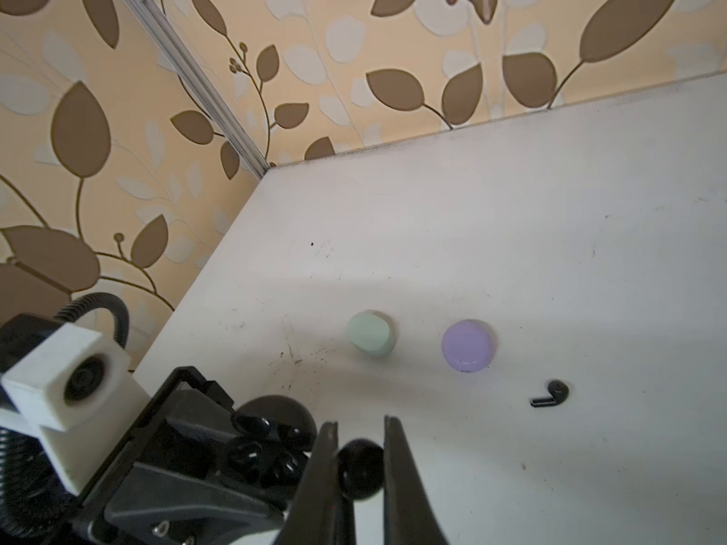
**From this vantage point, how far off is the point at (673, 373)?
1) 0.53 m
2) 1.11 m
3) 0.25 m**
3

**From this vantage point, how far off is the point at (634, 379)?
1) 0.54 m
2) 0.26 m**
2

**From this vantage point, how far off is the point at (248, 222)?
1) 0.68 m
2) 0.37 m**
1

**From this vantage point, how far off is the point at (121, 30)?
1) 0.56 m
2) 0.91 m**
1

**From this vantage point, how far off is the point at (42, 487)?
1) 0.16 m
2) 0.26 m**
1

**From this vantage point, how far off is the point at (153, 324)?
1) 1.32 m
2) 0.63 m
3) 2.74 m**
2

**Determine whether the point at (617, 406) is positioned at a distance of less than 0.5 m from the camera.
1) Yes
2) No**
1

